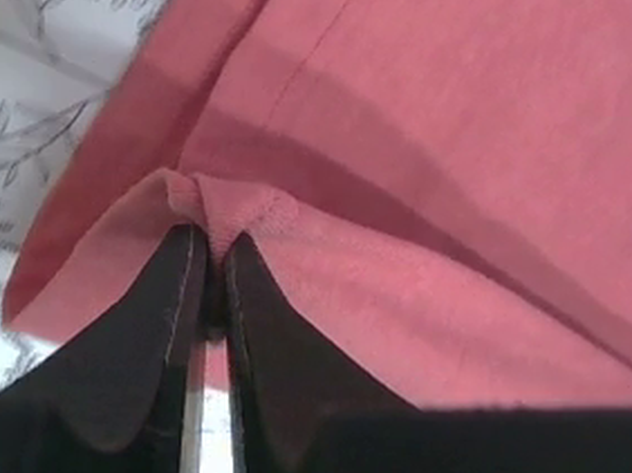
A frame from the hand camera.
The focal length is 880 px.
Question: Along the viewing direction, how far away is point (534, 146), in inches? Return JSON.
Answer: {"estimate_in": 8.3}

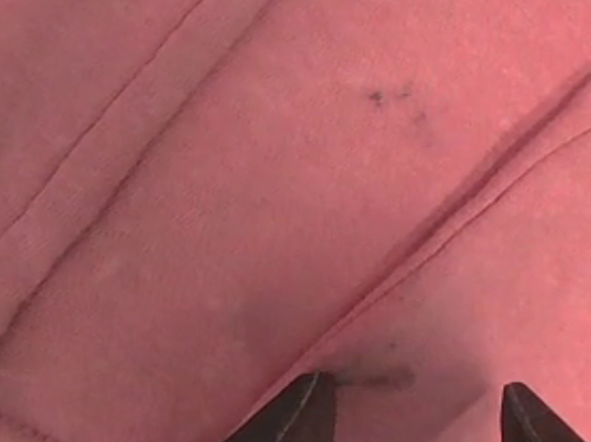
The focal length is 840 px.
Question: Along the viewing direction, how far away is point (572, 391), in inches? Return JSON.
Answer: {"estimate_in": 6.3}

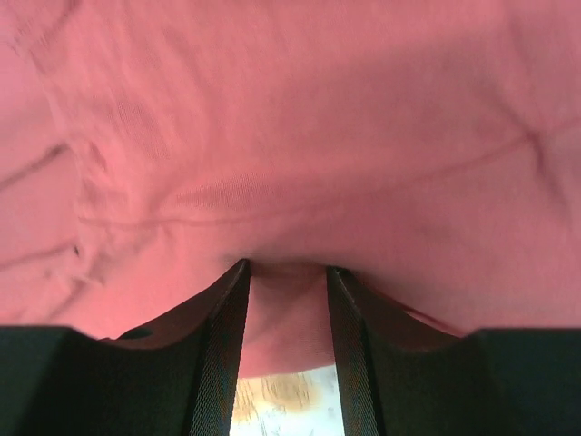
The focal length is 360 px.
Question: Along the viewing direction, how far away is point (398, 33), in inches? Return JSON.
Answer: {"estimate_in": 4.5}

